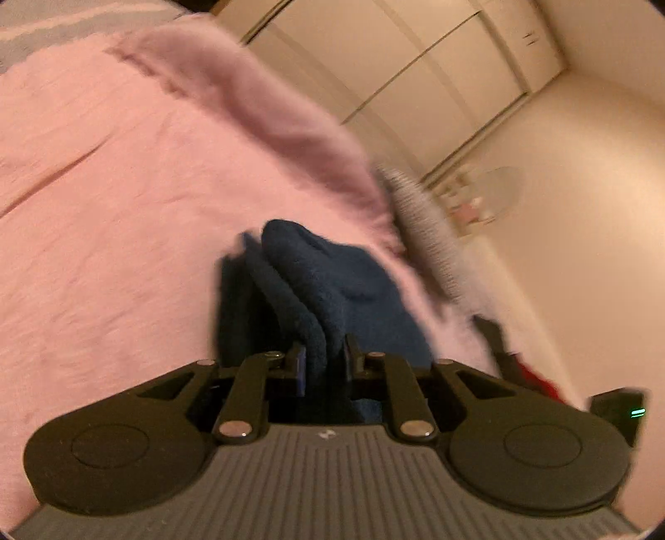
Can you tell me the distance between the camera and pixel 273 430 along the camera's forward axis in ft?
0.20

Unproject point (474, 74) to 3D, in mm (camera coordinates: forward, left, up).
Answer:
(1907, -1143, 1541)

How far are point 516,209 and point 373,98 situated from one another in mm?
1242

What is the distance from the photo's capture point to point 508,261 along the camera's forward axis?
1.64 meters

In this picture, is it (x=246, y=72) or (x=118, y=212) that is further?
(x=246, y=72)

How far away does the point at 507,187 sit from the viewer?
74.54 inches

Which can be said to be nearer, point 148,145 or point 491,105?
point 148,145

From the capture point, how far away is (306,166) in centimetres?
58.2

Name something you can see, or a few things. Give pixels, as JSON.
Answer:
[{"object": "clothing", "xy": [333, 287]}]

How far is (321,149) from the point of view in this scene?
0.59 m

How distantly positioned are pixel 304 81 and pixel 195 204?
187.7 centimetres

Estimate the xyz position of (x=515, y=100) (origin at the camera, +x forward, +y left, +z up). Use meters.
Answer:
(2.094, -1.652, 1.494)

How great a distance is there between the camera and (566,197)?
1514 mm

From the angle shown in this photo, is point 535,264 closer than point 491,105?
Yes

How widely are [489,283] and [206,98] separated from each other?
148.6 centimetres

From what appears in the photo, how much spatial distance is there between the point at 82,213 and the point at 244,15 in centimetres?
193.0

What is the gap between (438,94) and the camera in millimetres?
1992

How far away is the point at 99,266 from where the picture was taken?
157mm
